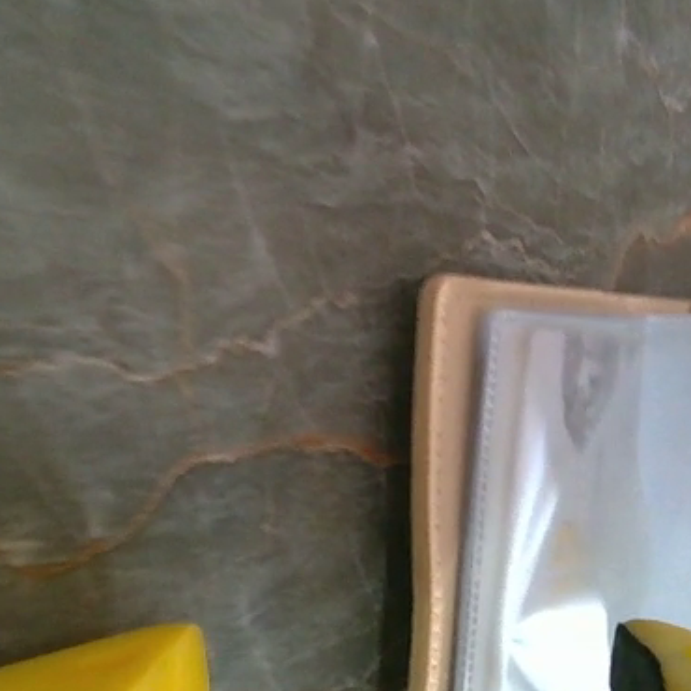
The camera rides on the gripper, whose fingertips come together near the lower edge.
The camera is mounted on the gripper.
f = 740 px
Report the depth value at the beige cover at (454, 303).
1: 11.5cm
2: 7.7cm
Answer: 1: 11.5cm
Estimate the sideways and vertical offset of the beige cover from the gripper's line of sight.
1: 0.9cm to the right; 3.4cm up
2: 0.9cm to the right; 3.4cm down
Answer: 1: 0.9cm to the right; 3.4cm up
